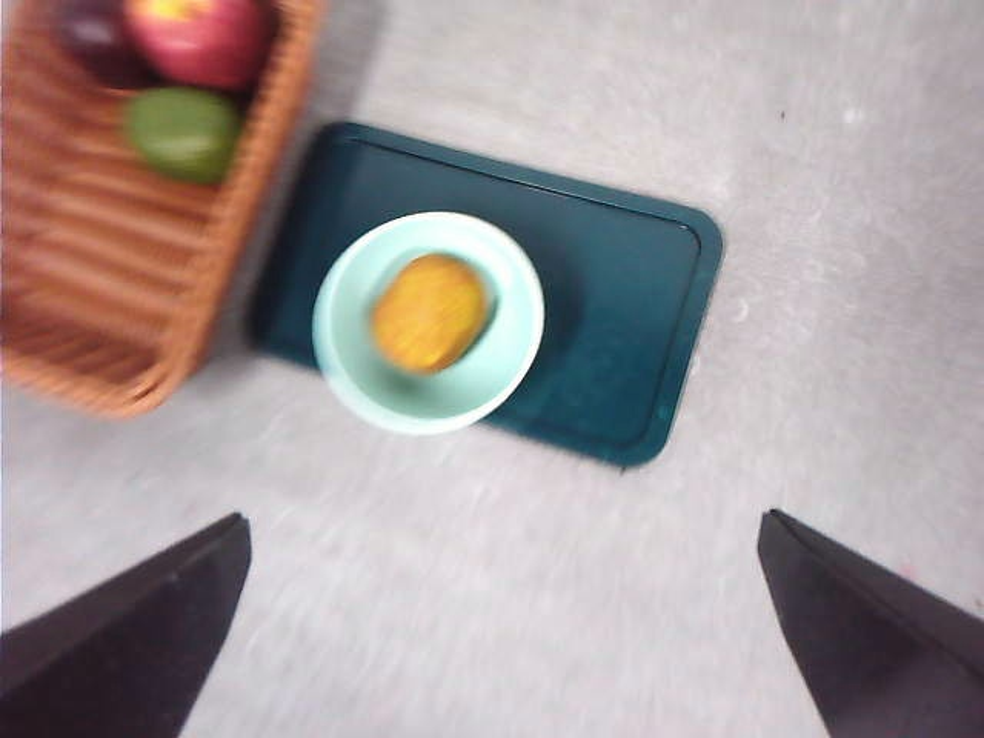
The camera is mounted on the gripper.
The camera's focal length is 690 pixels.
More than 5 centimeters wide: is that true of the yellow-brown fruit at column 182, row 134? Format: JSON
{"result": true}
